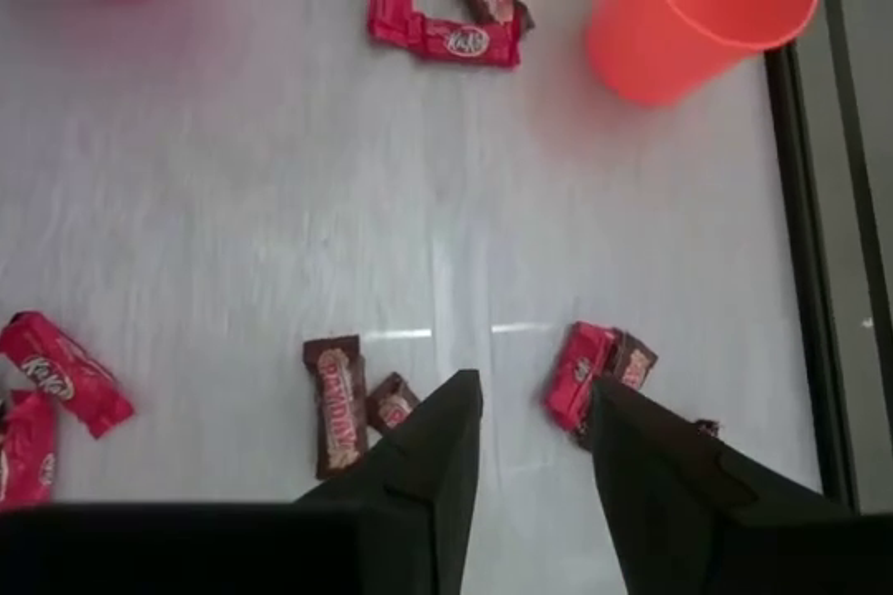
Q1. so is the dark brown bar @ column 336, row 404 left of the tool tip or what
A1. yes

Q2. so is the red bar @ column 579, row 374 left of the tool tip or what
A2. no

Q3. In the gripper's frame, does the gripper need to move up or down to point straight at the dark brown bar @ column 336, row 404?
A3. down

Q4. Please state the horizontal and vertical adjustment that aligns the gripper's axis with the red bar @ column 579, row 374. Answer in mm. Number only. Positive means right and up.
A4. [58, -136]

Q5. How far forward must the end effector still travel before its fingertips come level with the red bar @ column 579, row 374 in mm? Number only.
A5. 256

